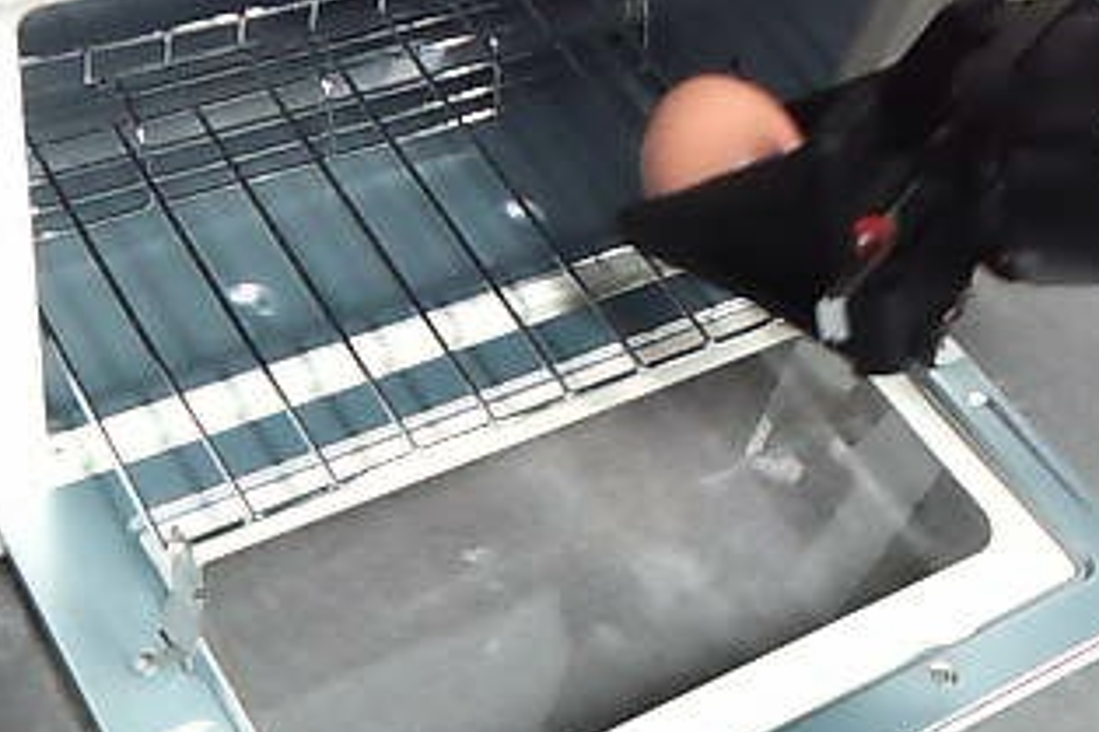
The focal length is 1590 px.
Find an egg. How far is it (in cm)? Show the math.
Position in the image: (719, 124)
Edges: (641, 150), (776, 102)
Size in the image = √((776 − 641)² + (150 − 102)²) = 143 px
Actual size ≈ 4.1 cm
Depth = focal length × actual size / size in the image = 1590 × 4.1 / 143 = 45.6 cm
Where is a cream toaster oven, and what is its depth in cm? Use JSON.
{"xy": [190, 78], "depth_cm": 53.2}
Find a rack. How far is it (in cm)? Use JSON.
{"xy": [323, 218], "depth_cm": 52.1}
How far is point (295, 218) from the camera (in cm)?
51.9
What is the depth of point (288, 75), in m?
0.545
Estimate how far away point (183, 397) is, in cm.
42.1
